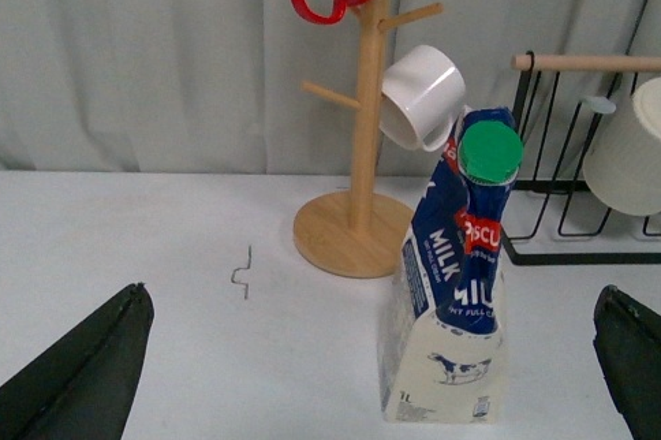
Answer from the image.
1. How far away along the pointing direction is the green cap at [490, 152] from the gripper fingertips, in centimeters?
16.0
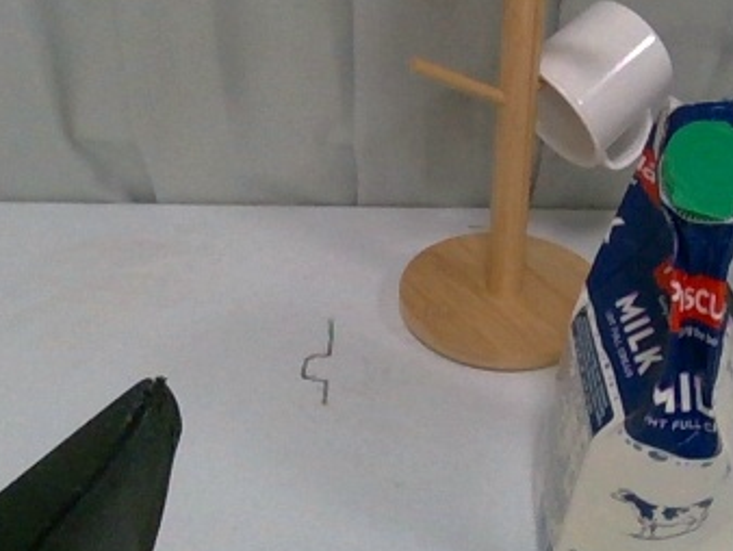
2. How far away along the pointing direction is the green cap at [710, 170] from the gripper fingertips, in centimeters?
16.1
